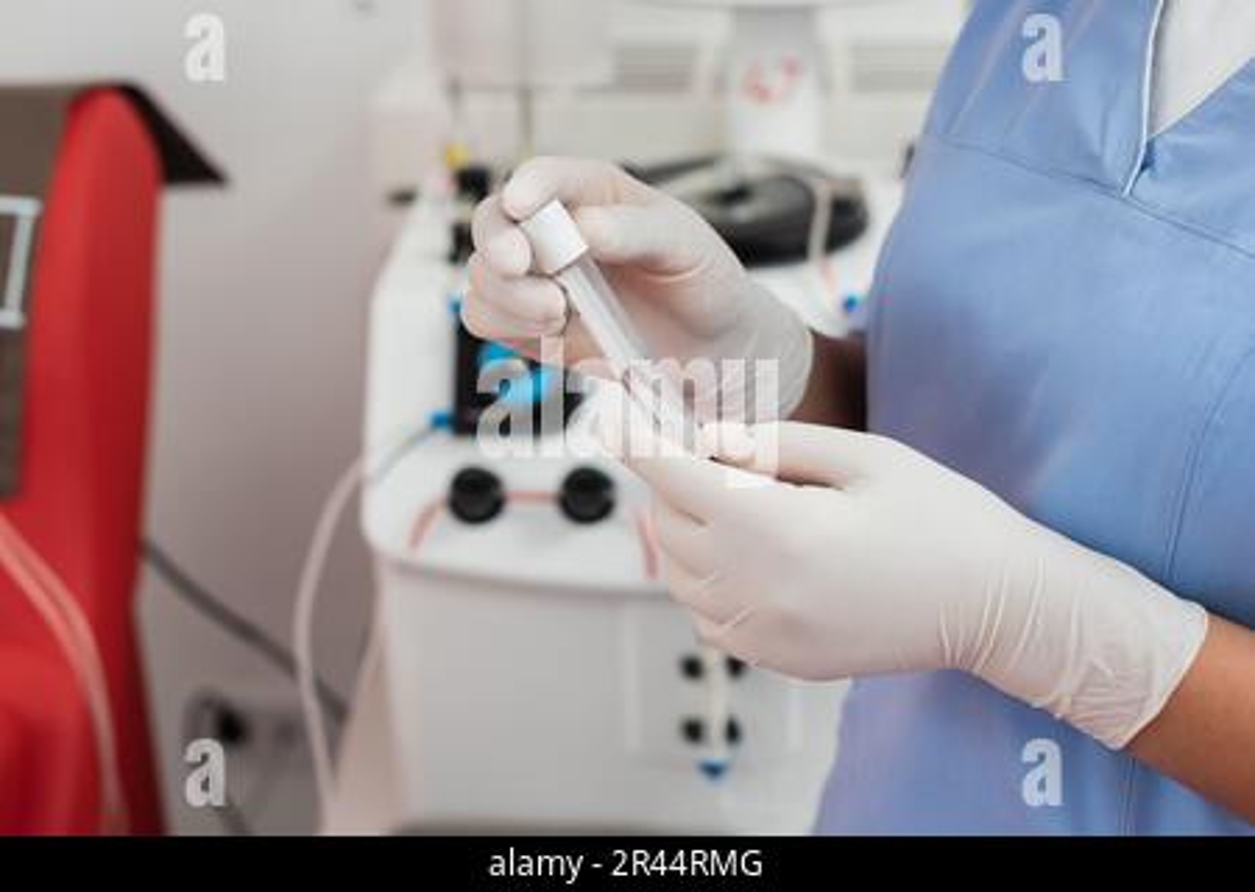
| the spot at pixel (x=969, y=558) z distance from camera | 29 in. |
| the test tube seen at (x=606, y=321) z distance from camera | 29 in. |
| depth margin the spot at pixel (x=759, y=213) over the white latex glove seen at (x=910, y=578) | 15 in. |
| more remote of the spot at pixel (x=726, y=597) and the spot at pixel (x=573, y=466) | The spot at pixel (x=573, y=466). |
| the white tube cap observed depth | 29 in. |
| point-to-point distance the spot at pixel (x=759, y=213)–the white latex glove seen at (x=910, y=578) | 16 in. |
| the spot at pixel (x=573, y=466) distance from the test tube seen at (x=606, y=321) | 12 in. |
